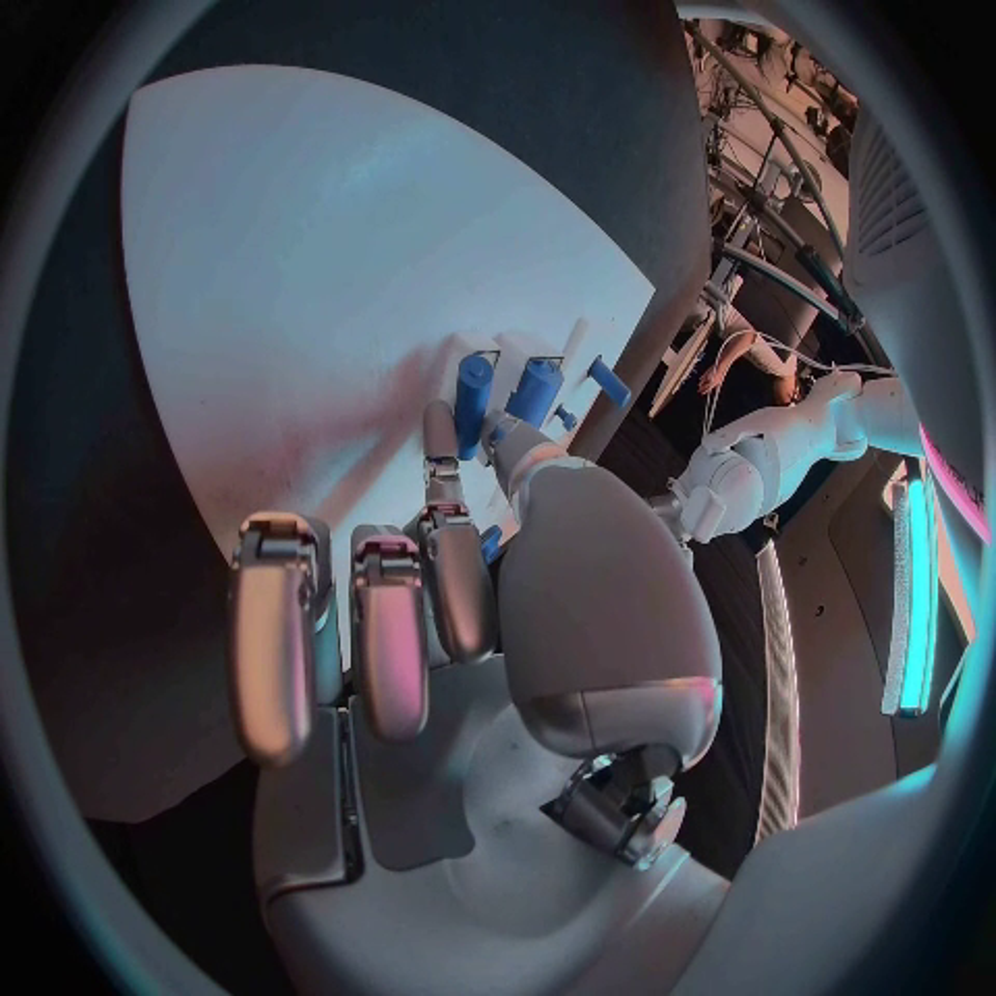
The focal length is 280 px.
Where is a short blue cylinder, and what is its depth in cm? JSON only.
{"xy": [540, 382], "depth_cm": 14.0}
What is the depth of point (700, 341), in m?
1.211
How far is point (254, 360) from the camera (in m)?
0.061
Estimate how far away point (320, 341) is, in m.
0.075
